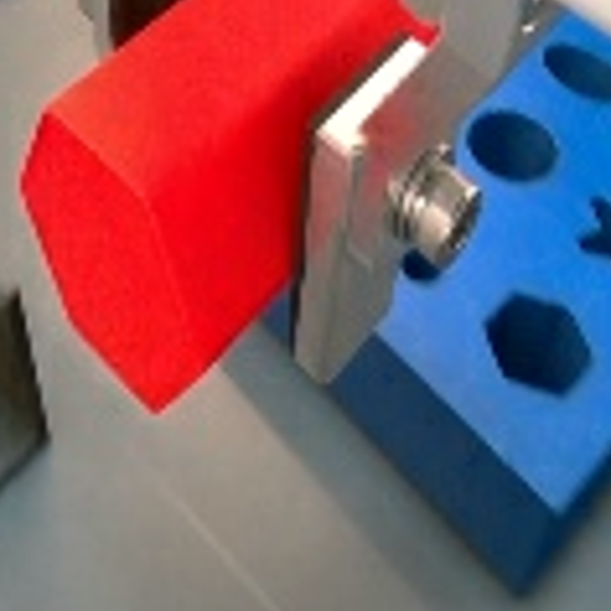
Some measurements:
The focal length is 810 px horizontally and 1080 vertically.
Out of the spot at pixel x=484, y=556 and the spot at pixel x=152, y=116, closest to the camera is the spot at pixel x=152, y=116.
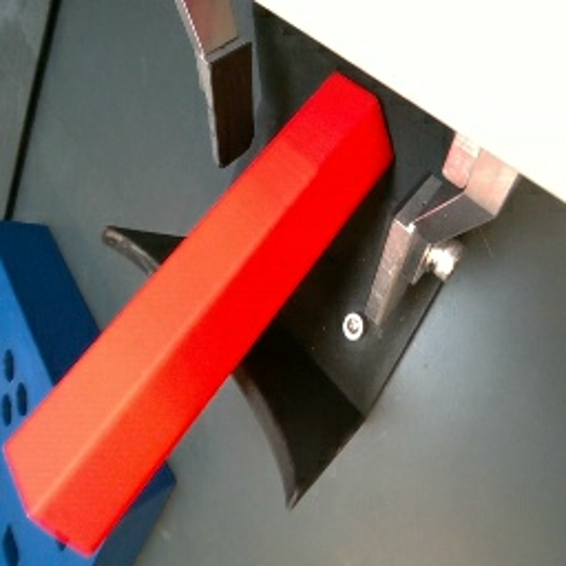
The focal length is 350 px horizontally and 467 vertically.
Out of the spot at pixel x=49, y=308 and the spot at pixel x=525, y=149, closest to the camera is the spot at pixel x=525, y=149.
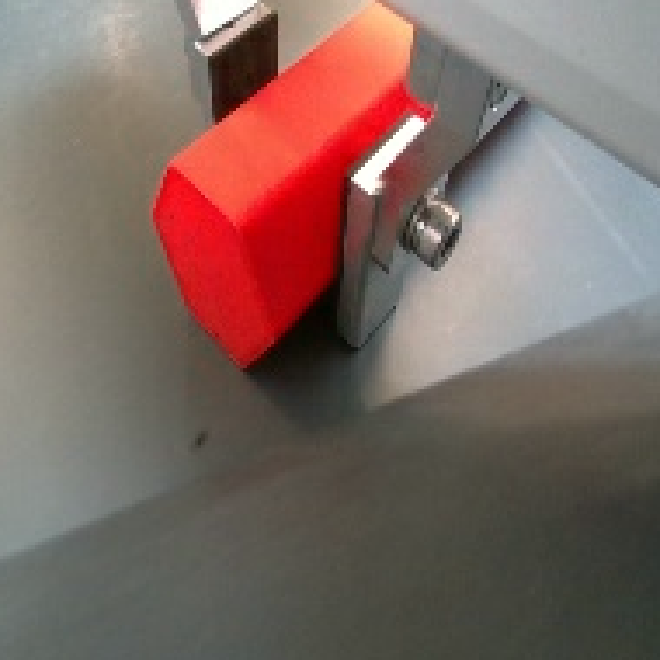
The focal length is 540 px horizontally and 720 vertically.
Out of the spot at pixel x=133, y=422 and the spot at pixel x=623, y=637, closest to the camera is the spot at pixel x=623, y=637.
